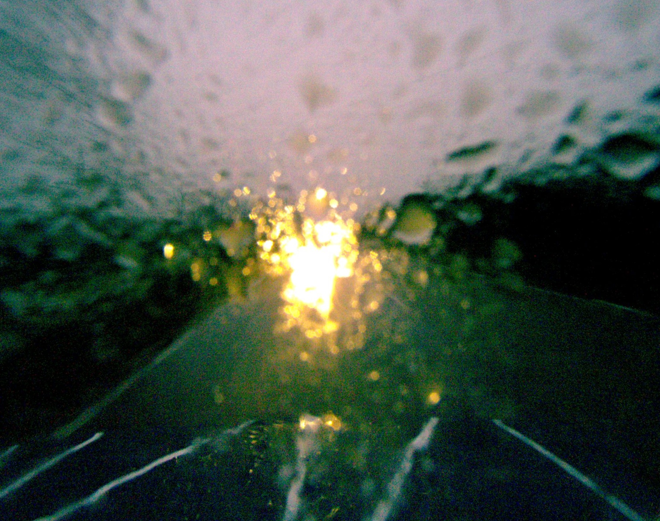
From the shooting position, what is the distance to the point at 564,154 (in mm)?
16451

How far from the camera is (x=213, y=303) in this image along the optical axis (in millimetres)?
9286

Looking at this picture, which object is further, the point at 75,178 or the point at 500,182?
the point at 500,182

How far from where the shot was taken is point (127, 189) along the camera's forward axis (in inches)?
552

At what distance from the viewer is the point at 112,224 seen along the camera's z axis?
13.7 m

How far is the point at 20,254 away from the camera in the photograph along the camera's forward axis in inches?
957

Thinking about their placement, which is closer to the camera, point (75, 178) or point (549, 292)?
point (549, 292)

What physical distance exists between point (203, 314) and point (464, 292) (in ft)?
22.7

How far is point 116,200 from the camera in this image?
43.8 ft

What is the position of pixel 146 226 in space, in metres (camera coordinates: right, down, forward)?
(-7.80, -1.45, 14.85)

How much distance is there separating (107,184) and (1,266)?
675 inches

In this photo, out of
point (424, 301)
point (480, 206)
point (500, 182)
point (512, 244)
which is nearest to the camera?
point (424, 301)

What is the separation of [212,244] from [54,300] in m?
9.52

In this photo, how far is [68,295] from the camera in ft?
74.0

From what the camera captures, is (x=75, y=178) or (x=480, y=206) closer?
(x=75, y=178)

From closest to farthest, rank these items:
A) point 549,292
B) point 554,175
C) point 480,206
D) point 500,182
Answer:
1. point 549,292
2. point 554,175
3. point 500,182
4. point 480,206

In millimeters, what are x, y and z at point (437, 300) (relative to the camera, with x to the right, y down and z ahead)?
(2650, 967, 9111)

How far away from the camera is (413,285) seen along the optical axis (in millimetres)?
11695

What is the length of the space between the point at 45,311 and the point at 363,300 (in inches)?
703

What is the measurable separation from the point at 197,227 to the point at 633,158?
72.5 feet

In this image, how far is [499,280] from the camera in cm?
1239

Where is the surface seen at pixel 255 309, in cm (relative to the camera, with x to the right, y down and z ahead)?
(-174, 113, 841)

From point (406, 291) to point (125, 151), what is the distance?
12.3 metres
